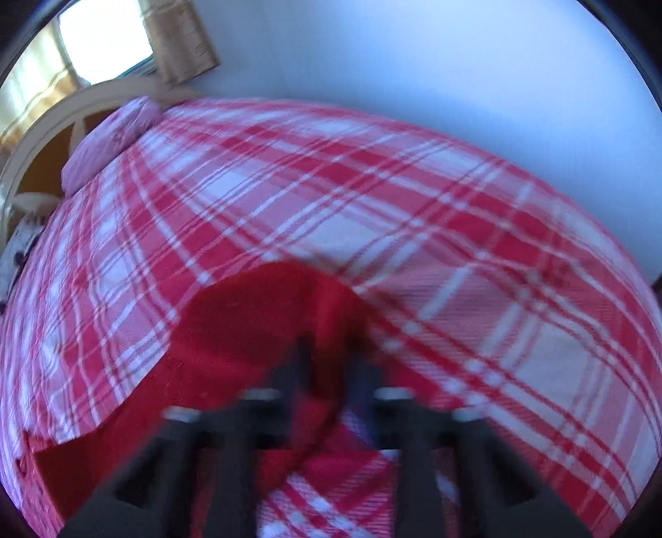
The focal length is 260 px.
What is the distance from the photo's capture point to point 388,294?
131mm

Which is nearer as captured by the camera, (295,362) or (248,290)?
(295,362)

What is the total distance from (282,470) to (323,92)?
1.598 meters

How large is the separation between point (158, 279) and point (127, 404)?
0.356 feet

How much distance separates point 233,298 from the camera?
125 mm

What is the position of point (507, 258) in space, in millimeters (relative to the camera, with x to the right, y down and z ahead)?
(115, -15, 128)

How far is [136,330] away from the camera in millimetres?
160

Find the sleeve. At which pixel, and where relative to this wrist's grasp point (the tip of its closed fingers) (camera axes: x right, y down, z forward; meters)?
[265,331], offset (-0.028, -0.014, -0.014)

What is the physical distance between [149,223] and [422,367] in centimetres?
30.5

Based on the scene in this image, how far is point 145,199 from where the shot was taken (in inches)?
11.17

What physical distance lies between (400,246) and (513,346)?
88 millimetres

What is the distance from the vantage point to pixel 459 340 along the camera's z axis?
108 millimetres

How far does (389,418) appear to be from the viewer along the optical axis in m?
0.067

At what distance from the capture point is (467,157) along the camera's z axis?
0.702 ft

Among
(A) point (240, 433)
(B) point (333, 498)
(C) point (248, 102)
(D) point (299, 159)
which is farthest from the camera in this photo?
(C) point (248, 102)

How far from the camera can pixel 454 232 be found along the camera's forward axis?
0.148 m

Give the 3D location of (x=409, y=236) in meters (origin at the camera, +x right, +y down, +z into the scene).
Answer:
(0.054, -0.029, 0.151)
